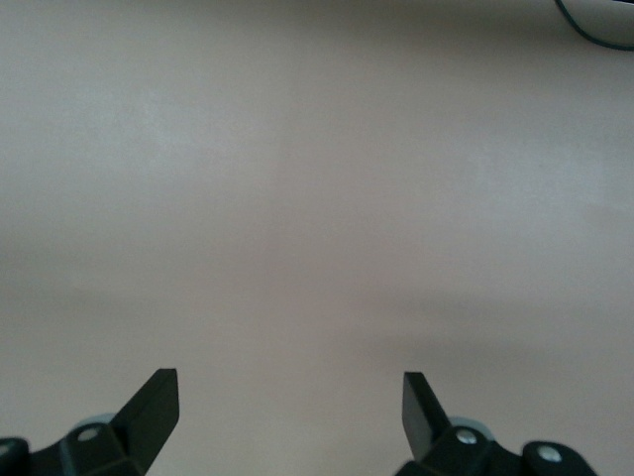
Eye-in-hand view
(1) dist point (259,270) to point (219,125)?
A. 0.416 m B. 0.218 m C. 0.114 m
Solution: B
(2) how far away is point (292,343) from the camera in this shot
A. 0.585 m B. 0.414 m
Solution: A
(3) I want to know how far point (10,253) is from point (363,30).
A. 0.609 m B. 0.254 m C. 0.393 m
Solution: A
